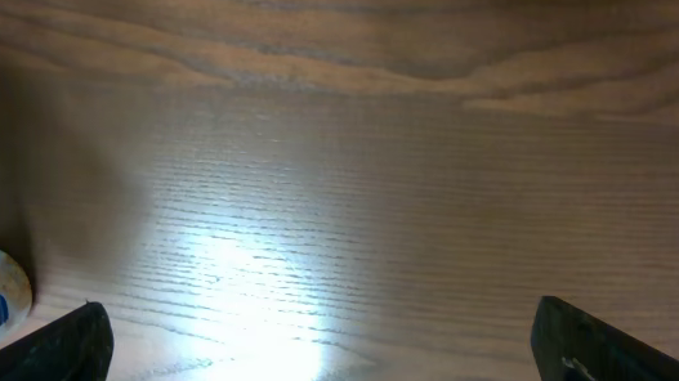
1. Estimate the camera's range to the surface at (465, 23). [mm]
242mm
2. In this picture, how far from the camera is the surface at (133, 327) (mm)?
285mm
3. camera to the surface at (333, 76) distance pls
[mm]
249mm
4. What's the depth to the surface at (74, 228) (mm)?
269mm
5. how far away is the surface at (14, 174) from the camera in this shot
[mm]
261mm
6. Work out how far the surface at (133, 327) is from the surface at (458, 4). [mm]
297mm
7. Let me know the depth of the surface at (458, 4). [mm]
240mm
